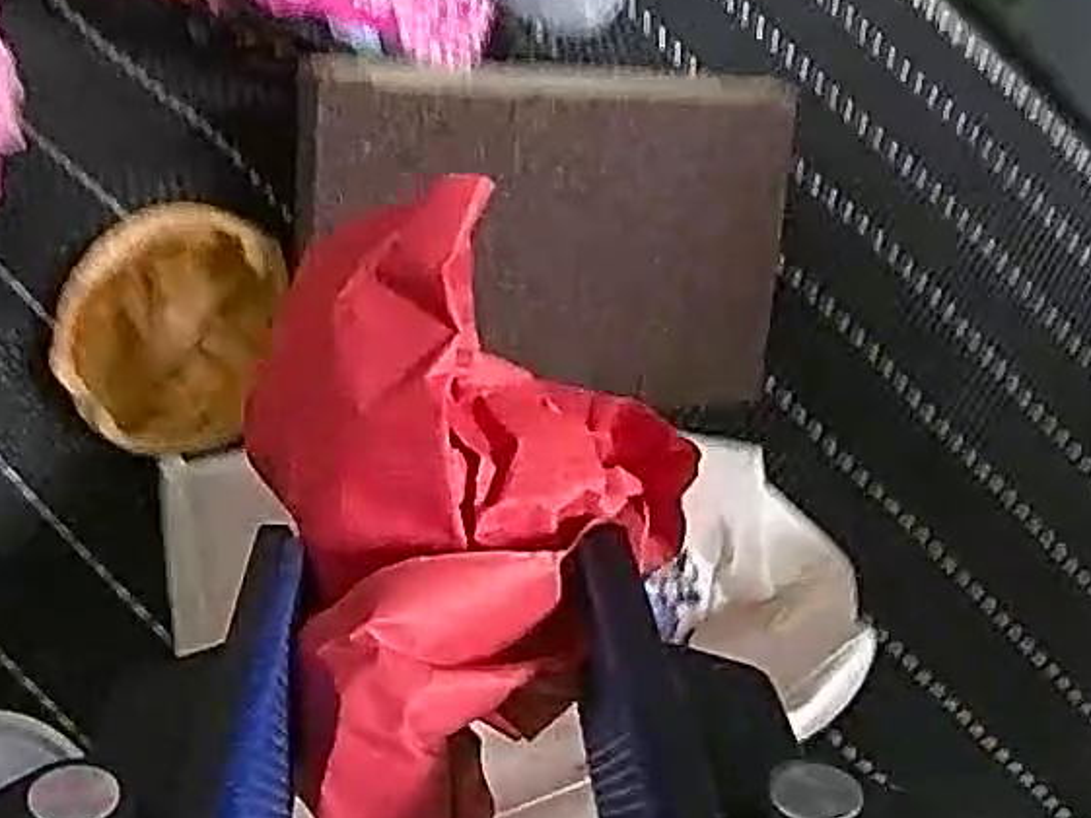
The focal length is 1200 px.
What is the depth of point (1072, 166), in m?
0.242
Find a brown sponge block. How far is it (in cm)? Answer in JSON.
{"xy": [627, 245], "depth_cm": 17.0}
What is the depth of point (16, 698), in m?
0.161
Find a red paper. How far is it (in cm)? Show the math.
Location: (432, 473)
Edges: (430, 187), (515, 734)
Size in the image = sqrt((515 - 430)^2 + (734 - 187)^2) = 554 px
Actual size: about 5.5 cm
Depth = focal length * actual size / size in the image = 1200 * 5.5 / 554 = 11.9 cm
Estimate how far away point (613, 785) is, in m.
0.091
